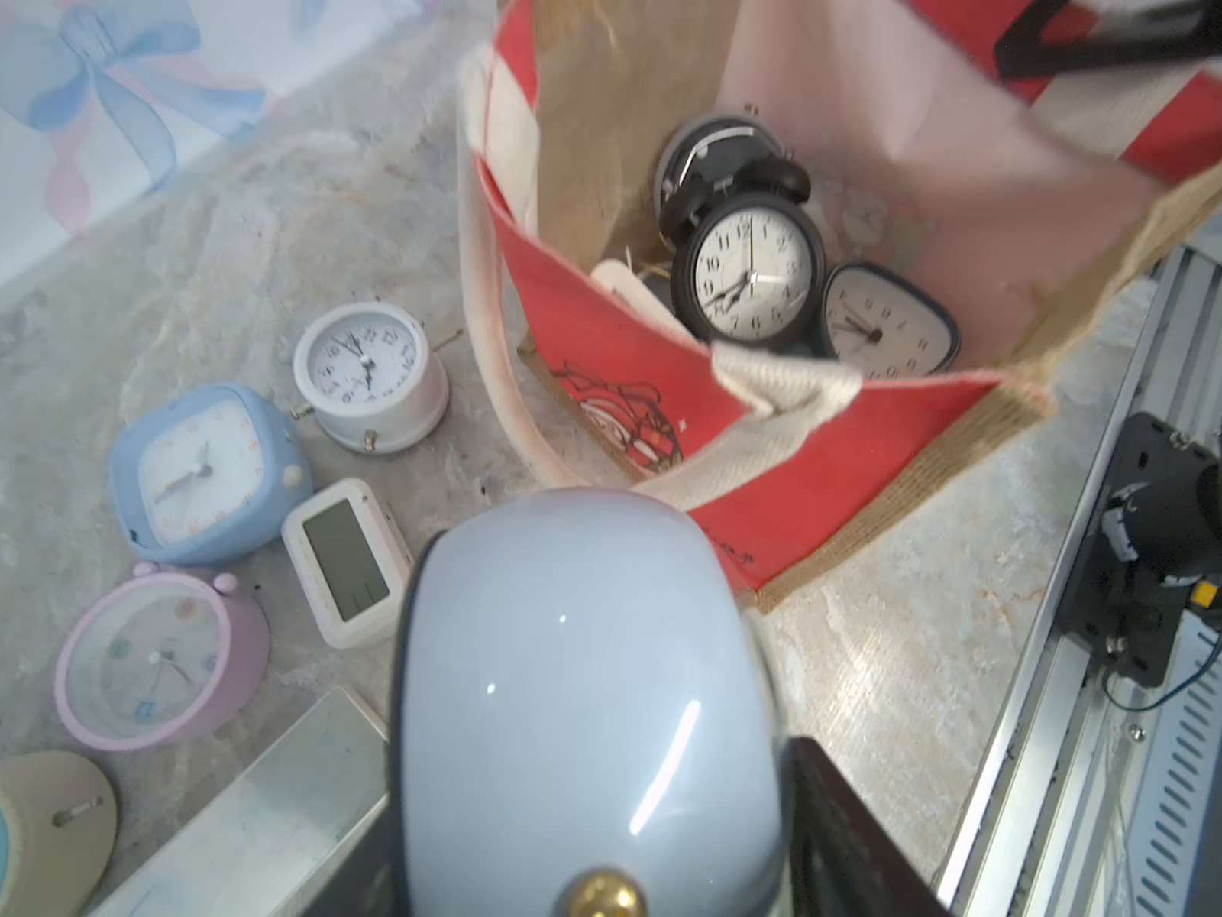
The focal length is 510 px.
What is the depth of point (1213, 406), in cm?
42.8
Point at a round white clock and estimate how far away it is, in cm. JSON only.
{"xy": [368, 367], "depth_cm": 32.7}
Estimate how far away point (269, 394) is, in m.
0.35
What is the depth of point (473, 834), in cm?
6.8
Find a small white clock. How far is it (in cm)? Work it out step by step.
Location: (342, 536)
Edge pixels: (323, 489), (383, 638)
Apparent span = √((383 − 323)² + (638 − 489)²) = 161 px
Physical span ≈ 9.1 cm
Depth = focal length × physical span ÷ apparent span = 510 × 9.1 ÷ 161 = 28.8 cm
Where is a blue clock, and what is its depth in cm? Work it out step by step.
Location: (210, 469)
Edge pixels: (176, 399), (239, 554)
Apparent span = √((239 − 176)² + (554 − 399)²) = 167 px
Physical span ≈ 9.7 cm
Depth = focal length × physical span ÷ apparent span = 510 × 9.7 ÷ 167 = 29.6 cm
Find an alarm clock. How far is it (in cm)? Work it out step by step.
Location: (164, 654)
Edge pixels: (101, 599), (218, 726)
Apparent span = √((218 − 101)² + (726 − 599)²) = 173 px
Physical span ≈ 8.8 cm
Depth = focal length × physical span ÷ apparent span = 510 × 8.8 ÷ 173 = 25.9 cm
